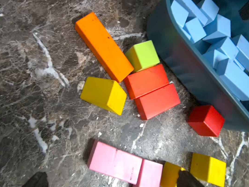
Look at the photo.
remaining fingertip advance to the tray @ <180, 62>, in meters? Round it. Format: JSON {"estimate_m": 0.13}
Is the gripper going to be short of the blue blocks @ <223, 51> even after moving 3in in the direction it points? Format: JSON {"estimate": true}
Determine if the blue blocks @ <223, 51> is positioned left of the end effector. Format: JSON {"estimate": false}
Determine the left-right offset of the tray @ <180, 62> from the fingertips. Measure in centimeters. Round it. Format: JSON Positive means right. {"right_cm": 9}
